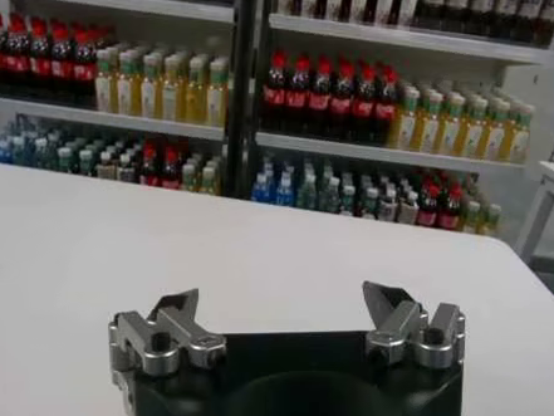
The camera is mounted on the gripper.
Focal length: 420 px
Operator: Would you say the spot at pixel x=37, y=348 sits under 80 cm away from the camera? (yes/no)
Robot: Yes.
Operator: Depth estimate for the spot at pixel x=499, y=162, please. Use a full sentence.
Robot: The spot at pixel x=499, y=162 sits 136.4 cm from the camera.
Operator: Report the depth value at the spot at pixel x=469, y=133. Use a full sentence.
Robot: The camera depth at the spot at pixel x=469, y=133 is 134.8 cm.
Operator: Need depth of the spot at pixel x=506, y=365 from the camera. Use a full sentence.
Robot: In camera coordinates, the spot at pixel x=506, y=365 has a depth of 41.2 cm.
Operator: I'm trying to figure out if the spot at pixel x=550, y=329 or the spot at pixel x=435, y=140 is closer to the camera. Which? Use a full sentence.
Robot: Measured from the camera, the closer of the spot at pixel x=550, y=329 and the spot at pixel x=435, y=140 is the spot at pixel x=550, y=329.
Operator: Give me the range from the camera to the spot at pixel x=1, y=205. Use a full sentence.
Robot: Measured from the camera, the spot at pixel x=1, y=205 is 56.8 cm away.
Operator: how far between the spot at pixel x=37, y=348 and the spot at pixel x=435, y=140
Reply in plain English.
Robot: Straight-line distance, the spot at pixel x=37, y=348 to the spot at pixel x=435, y=140: 129.1 cm.
